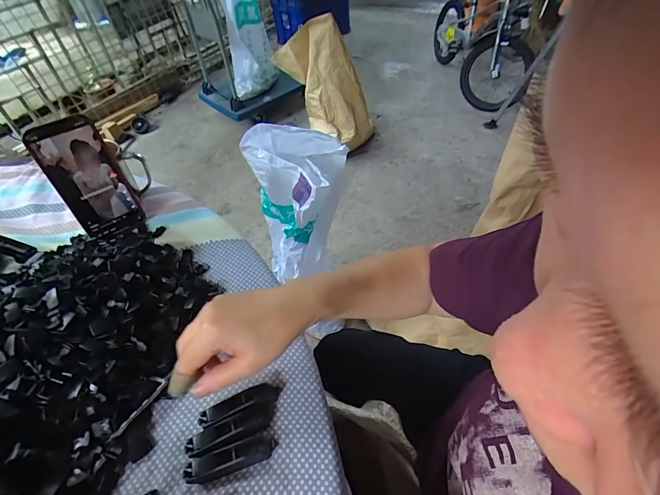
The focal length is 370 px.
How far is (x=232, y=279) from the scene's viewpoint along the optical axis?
1.492 ft

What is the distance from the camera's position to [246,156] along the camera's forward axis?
915 mm

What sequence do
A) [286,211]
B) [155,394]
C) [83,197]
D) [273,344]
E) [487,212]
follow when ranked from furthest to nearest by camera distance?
[487,212], [286,211], [83,197], [155,394], [273,344]

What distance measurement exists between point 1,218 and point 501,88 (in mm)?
2645

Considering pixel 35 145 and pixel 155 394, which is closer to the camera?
pixel 155 394

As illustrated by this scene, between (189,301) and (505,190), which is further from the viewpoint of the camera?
(505,190)

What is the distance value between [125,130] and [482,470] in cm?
277.8

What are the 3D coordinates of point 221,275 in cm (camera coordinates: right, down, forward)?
(-13.7, 3.6, 45.9)

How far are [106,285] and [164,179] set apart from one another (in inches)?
80.10

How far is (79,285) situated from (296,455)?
0.280m

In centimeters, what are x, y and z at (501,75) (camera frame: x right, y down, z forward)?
(113.0, -113.2, 240.3)

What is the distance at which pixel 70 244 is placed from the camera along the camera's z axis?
0.508 meters

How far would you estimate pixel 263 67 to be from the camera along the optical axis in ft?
7.489

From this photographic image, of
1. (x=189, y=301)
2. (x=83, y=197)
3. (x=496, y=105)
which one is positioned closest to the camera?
(x=189, y=301)

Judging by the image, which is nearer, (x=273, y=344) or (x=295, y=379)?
(x=273, y=344)

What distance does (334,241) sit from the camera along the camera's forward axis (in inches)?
63.03

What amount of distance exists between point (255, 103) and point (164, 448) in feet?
7.624

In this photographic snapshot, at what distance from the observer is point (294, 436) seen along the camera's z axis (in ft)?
1.073

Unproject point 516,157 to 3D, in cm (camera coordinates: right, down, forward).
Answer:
(56.2, -27.1, 110.1)

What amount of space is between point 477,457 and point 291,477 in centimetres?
15.2

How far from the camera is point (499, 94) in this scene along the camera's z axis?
239.7cm

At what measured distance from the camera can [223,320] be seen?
0.287 metres

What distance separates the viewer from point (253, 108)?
2.331 meters
